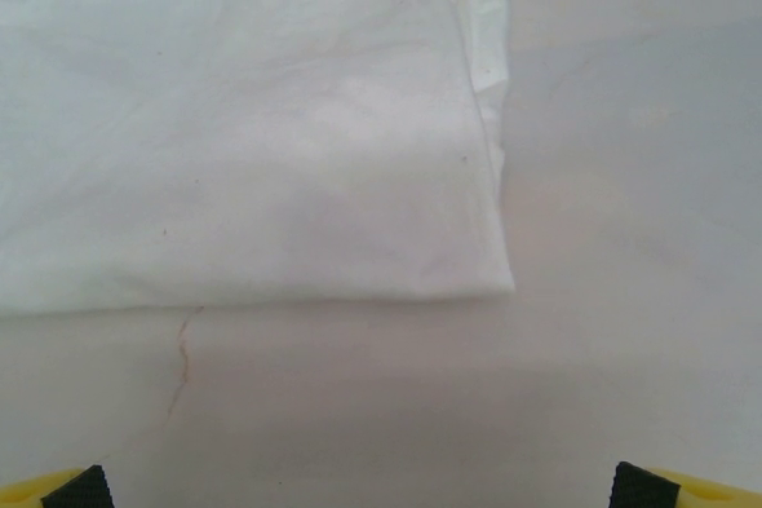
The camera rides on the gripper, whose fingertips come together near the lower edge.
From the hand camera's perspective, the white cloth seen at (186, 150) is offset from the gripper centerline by 3.6 centimeters up.
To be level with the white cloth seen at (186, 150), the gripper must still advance 16.7 centimeters.
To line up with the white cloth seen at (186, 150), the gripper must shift left.
